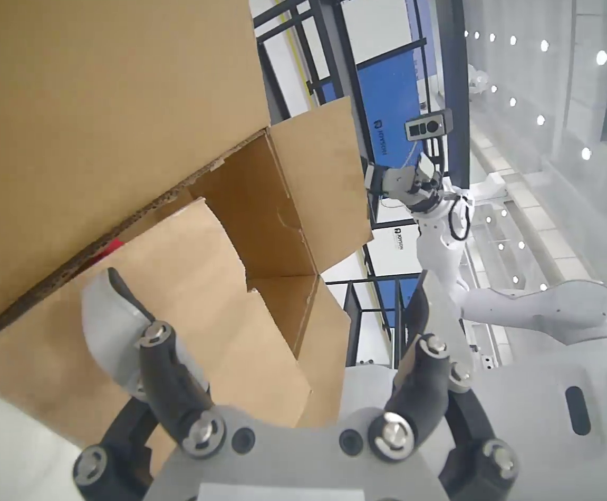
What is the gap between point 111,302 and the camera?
79 mm

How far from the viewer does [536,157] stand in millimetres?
4118

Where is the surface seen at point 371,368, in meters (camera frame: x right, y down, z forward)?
(0.171, 0.296, 0.617)

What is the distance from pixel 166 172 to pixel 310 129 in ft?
0.730

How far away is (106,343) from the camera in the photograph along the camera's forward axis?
74mm

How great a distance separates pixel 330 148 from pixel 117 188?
281 mm

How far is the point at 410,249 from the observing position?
3.460 metres

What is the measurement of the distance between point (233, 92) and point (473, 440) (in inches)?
10.43

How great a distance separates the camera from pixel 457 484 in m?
0.059

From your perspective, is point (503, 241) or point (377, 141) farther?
point (503, 241)

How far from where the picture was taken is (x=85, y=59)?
10.4 cm

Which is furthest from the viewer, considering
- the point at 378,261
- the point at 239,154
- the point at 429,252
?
the point at 378,261

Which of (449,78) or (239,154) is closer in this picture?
(239,154)

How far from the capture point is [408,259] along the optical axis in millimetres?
3559

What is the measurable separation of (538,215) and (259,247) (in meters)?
5.385

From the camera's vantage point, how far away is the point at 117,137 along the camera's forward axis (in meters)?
0.122

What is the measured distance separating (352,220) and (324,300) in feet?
0.443

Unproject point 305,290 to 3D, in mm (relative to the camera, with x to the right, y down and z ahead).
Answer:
(3, 61, 384)

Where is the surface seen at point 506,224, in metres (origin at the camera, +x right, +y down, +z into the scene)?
(3.661, -0.475, 4.494)

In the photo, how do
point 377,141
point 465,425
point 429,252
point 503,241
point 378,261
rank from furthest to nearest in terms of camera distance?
point 503,241
point 378,261
point 377,141
point 429,252
point 465,425

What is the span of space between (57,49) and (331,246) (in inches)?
14.00

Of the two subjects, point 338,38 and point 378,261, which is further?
point 378,261

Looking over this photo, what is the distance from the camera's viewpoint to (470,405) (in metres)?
0.075
